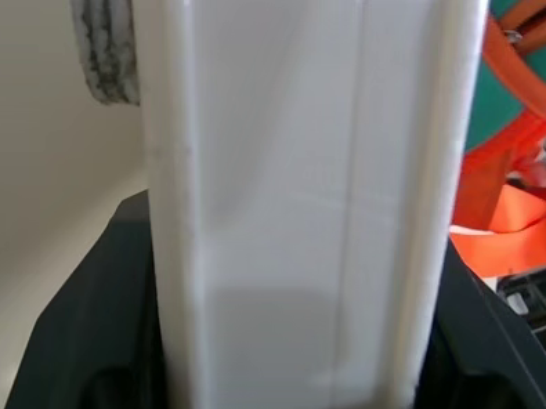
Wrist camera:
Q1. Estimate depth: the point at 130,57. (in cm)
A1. Roughly 5.8 cm.

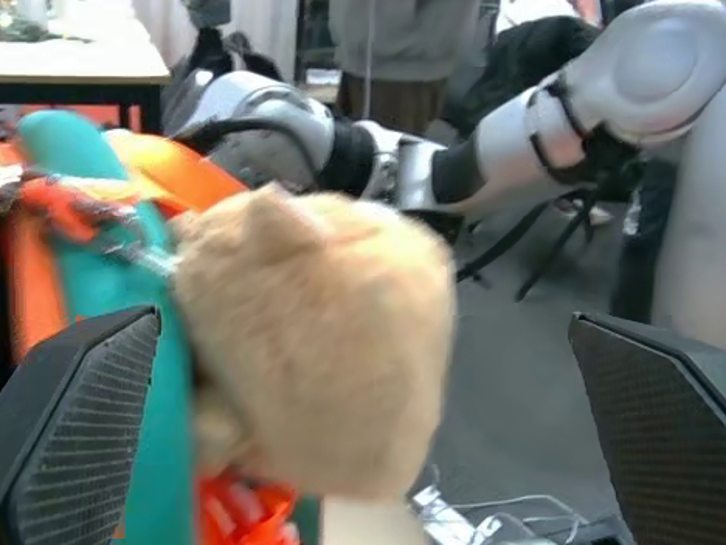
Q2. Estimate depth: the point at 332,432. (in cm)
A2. Roughly 15.8 cm.

